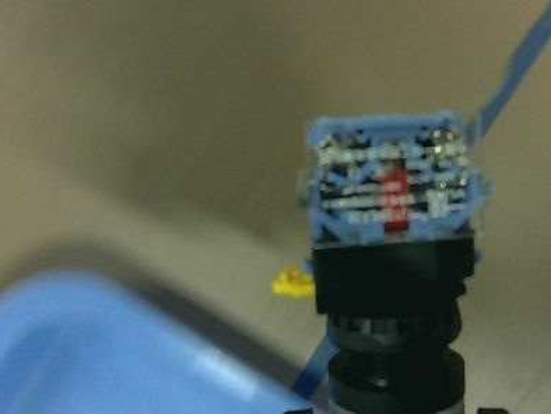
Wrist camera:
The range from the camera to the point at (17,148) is 28.8 centimetres.
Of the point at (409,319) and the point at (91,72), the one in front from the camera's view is the point at (409,319).
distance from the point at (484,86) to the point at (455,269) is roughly 19.5 centimetres
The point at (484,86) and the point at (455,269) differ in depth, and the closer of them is the point at (455,269).
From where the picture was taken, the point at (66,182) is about 29.0 centimetres away.
